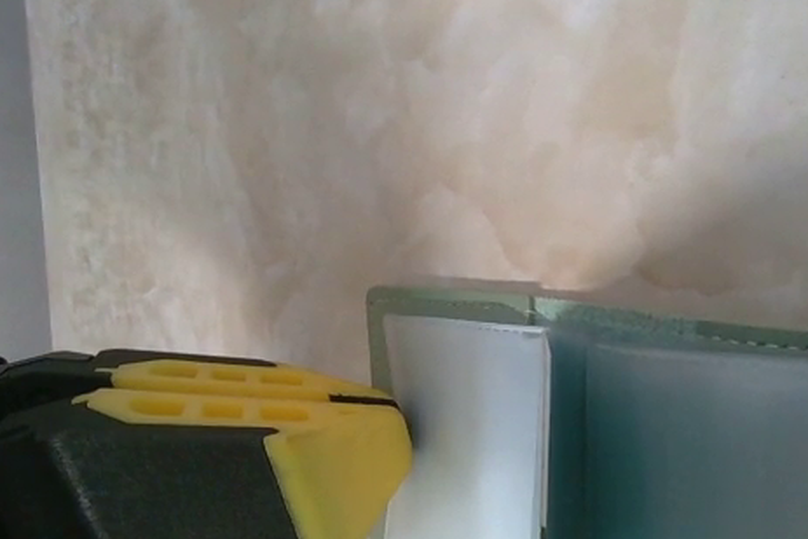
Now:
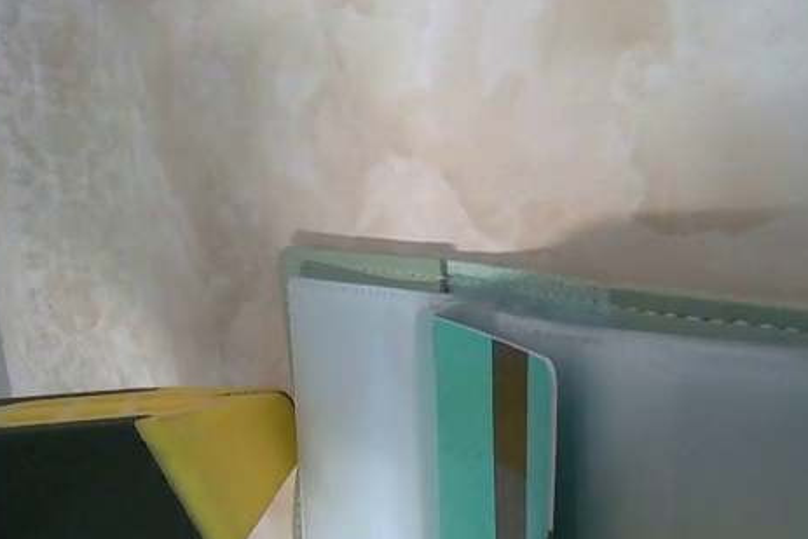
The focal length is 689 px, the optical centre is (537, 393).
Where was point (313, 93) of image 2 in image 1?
[379, 125]
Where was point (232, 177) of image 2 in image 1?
[298, 182]
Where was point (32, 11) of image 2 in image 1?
[119, 3]
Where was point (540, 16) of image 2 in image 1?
[576, 102]
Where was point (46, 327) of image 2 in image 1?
[95, 286]
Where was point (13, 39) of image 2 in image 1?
[96, 23]
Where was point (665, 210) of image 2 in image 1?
[658, 269]
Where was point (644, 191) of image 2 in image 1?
[644, 251]
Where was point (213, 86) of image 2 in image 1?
[289, 102]
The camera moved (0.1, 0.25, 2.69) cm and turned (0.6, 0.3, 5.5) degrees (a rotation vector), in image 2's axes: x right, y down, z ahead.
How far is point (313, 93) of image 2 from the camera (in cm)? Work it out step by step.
Match in image 1: (379, 125)
Lens distortion: small
Corrected for the turn = (379, 125) rotated by (-0.6, -0.3, -5.5) degrees = (351, 149)
Shift in y = 149 - 93 = 56 px
Pixels from centre = 149 - 393 = -244 px
Depth = (focal length * move down - pixels from centre * move ahead) / shift = (689 * 0.25 - (-244) * 2.69) / 56 = (172.25 - (-656.36)) / 56 = 828.61 / 56 = 14.8 cm
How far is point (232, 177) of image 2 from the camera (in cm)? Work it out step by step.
Match in image 1: (298, 182)
Lens distortion: small
Corrected for the turn = (298, 182) rotated by (-0.6, -0.3, -5.5) degrees = (276, 213)
Shift in x = 276 - 232 = 44 px
Pixels from centre = 276 - 537 = -261 px
Depth = (focal length * move right - pixels from centre * move ahead) / shift = (689 * 0.1 - (-261) * 2.69) / 44 = (68.9 - (-702.09)) / 44 = 770.99 / 44 = 17.5 cm
